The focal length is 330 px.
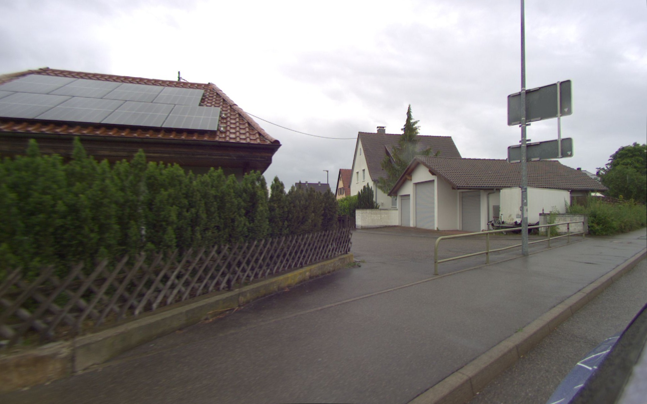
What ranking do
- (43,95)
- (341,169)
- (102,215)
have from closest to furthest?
(102,215) → (43,95) → (341,169)

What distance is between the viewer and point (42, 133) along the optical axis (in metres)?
5.77

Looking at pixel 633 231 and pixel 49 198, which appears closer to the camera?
pixel 49 198

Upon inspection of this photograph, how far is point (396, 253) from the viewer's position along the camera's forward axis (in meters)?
10.9

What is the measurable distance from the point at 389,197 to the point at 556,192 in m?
17.5

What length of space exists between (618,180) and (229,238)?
3613 centimetres

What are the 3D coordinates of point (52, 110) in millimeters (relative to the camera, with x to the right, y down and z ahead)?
(-5221, -1657, 6538)

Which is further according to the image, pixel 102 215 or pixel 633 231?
pixel 633 231

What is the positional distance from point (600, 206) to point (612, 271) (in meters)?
12.2

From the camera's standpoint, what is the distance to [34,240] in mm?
2894

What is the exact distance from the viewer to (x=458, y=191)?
22349 millimetres

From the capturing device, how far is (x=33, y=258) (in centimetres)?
284

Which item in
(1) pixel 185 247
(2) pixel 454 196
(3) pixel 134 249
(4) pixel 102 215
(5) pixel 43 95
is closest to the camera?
(4) pixel 102 215

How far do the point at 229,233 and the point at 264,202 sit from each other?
2.31 ft

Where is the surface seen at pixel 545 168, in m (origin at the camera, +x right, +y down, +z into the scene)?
(15.67, -1.97, 23.14)

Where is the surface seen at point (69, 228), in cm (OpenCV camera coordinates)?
(-230, 27, 308)

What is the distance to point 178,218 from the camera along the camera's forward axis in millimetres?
4149

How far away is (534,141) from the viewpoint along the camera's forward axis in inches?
370

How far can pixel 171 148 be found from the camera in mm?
6401

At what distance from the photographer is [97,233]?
323 centimetres

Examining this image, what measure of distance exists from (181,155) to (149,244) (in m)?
3.01

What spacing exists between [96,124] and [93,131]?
0.15 m

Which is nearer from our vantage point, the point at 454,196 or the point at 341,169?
the point at 454,196
